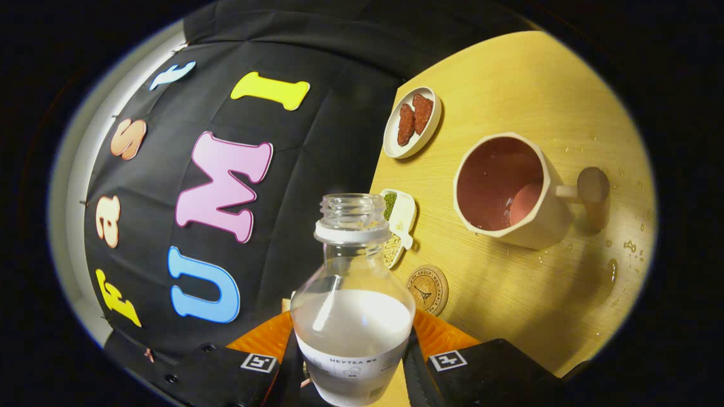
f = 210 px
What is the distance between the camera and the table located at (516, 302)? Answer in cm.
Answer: 13.8 cm
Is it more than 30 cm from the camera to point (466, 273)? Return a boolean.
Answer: False
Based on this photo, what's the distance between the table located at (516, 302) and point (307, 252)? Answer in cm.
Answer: 60.5 cm
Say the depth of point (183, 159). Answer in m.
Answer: 0.515 m
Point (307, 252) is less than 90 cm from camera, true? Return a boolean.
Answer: True
